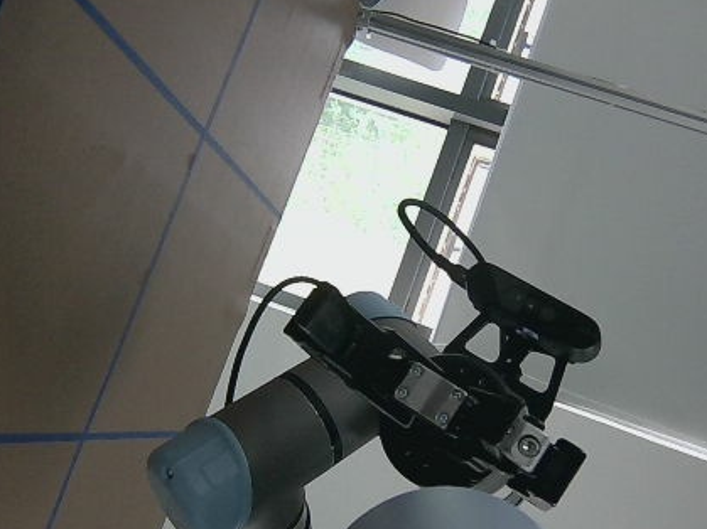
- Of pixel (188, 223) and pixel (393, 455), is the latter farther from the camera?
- No.
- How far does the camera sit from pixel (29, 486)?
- About 883 millimeters.
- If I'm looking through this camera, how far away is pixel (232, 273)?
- About 1270 millimeters.
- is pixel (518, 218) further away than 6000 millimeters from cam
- No.
